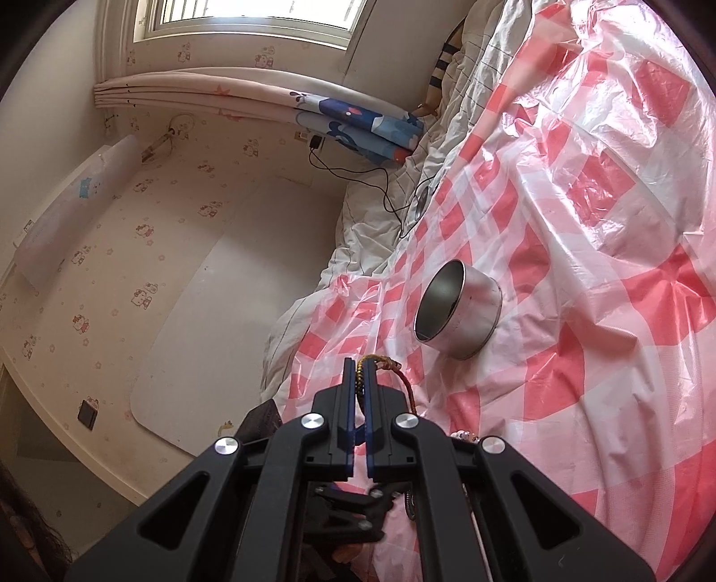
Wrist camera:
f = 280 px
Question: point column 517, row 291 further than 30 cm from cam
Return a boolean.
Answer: false

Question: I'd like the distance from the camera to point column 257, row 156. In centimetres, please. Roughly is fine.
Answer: approx. 128 cm

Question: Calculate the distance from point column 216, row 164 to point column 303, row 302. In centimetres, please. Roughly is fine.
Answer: approx. 120 cm

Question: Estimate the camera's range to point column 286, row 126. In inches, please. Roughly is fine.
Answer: approx. 44 in

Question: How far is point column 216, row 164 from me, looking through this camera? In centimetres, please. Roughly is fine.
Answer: approx. 131 cm

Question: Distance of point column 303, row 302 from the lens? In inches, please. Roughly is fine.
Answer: approx. 28 in

